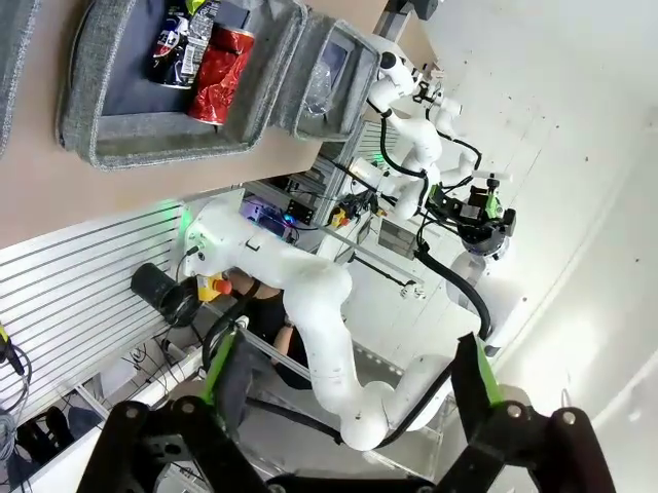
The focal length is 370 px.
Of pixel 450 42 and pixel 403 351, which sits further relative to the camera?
pixel 403 351

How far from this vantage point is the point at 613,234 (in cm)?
262.4

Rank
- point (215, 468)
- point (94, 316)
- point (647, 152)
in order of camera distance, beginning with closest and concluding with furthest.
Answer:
point (215, 468)
point (94, 316)
point (647, 152)

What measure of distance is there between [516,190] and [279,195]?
2342mm

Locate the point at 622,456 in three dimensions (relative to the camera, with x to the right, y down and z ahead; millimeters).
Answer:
(1581, 1123, 1358)

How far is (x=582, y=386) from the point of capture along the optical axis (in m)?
2.094

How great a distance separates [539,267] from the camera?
330.8 centimetres

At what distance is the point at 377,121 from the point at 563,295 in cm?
262.0

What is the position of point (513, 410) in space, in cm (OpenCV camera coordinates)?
(5.1, 4.5, 9.2)

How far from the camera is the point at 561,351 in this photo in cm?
263.4

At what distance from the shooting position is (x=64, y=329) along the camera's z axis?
1.945 feet

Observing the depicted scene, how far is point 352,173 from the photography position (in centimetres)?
184.1

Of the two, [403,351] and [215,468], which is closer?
[215,468]

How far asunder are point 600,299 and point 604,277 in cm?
21.6

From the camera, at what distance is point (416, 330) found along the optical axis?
151.49 inches

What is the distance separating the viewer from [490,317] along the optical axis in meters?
0.673

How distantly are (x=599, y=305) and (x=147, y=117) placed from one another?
3124 millimetres

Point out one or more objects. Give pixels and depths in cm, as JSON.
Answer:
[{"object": "arm links", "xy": [319, 309], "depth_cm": 76.1}]
